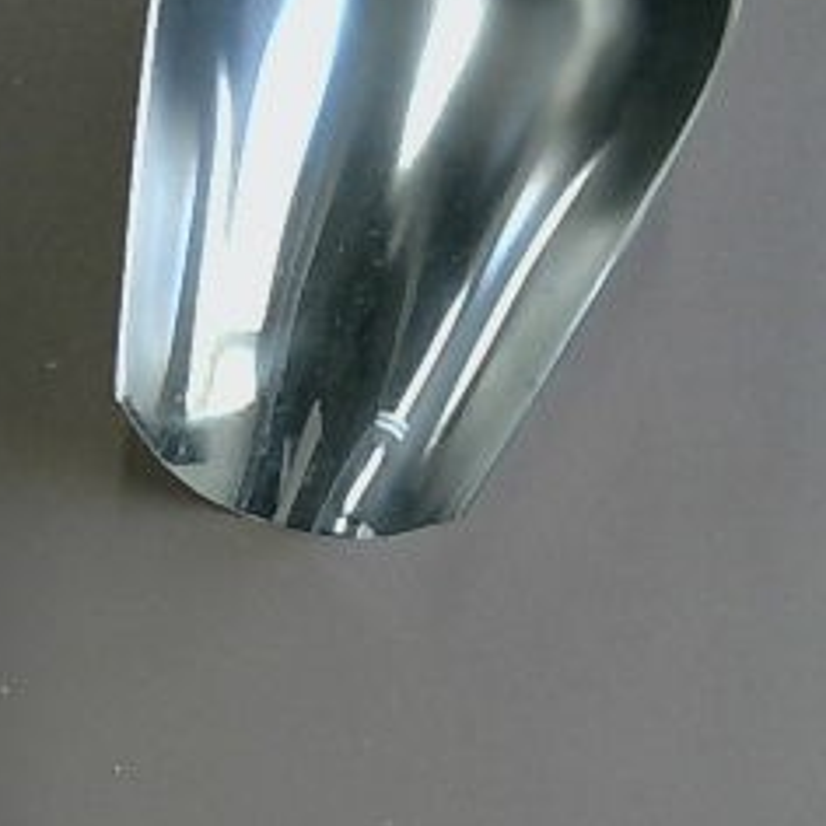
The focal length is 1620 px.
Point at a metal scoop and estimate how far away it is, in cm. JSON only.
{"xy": [439, 22], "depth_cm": 29.1}
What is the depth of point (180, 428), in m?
0.297
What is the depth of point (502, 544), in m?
0.317
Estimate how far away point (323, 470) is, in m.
0.300
